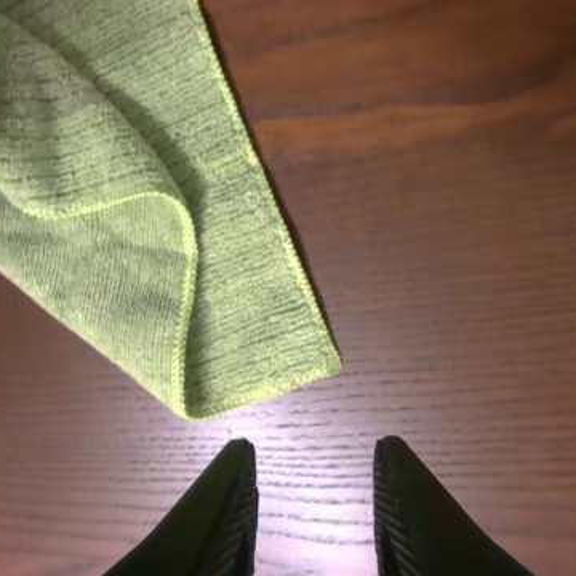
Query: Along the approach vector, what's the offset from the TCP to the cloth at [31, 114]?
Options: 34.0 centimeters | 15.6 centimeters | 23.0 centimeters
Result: 15.6 centimeters
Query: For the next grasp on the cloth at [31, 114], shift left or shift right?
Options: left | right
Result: left
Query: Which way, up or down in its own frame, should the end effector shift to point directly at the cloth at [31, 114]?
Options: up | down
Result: up
